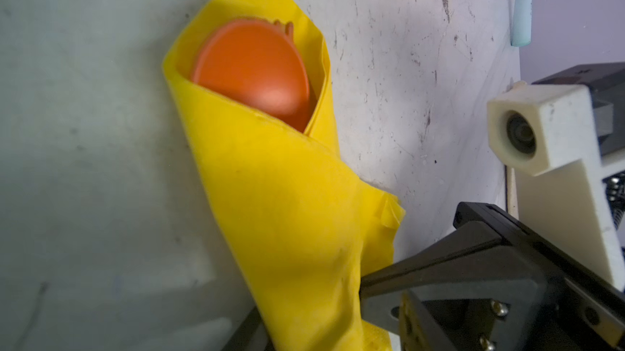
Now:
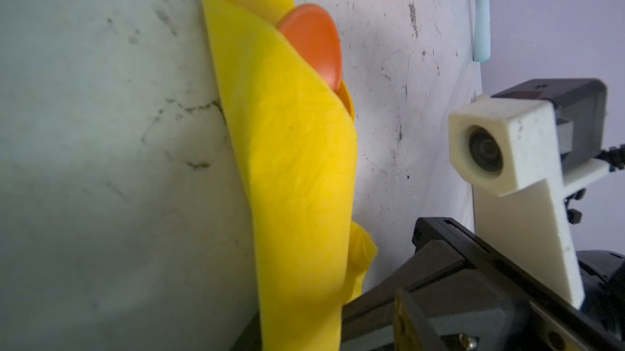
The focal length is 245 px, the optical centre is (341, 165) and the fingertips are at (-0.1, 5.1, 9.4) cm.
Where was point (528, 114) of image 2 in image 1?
[560, 97]
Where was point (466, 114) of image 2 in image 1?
[503, 100]
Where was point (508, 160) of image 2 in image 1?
[540, 141]
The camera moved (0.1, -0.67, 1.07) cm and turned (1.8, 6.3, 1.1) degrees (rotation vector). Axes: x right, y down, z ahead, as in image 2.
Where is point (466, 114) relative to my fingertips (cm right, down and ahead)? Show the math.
Same point in image 1: (503, 100)
Lens distortion: small, but non-square pixels can throw off triangulation
Estimated depth ≈ 10.1 cm
Right of the camera = (x - centre x) × depth / focal length = (466 - 341) × 10.1 / 245 = 5.2 cm
Down from the camera = (y - centre y) × depth / focal length = (114 - 165) × 10.1 / 245 = -2.1 cm
From the fingertips = (right, down, depth) - fingertips = (5.2, -2.1, 10.1) - (-0.1, 5.1, 9.4) = (5.3, -7.2, 0.7) cm
Between the fingers? no
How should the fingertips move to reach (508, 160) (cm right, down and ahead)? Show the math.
Same point in image 1: (540, 141)
Lens distortion: small, but non-square pixels can throw off triangulation
Estimated depth ≈ 8.8 cm
Right of the camera = (x - centre x) × depth / focal length = (508 - 341) × 8.8 / 245 = 6.0 cm
Down from the camera = (y - centre y) × depth / focal length = (160 - 165) × 8.8 / 245 = -0.2 cm
From the fingertips = (right, down, depth) - fingertips = (6.0, -0.2, 8.8) - (-0.1, 5.1, 9.4) = (6.1, -5.3, -0.6) cm
Between the fingers? no
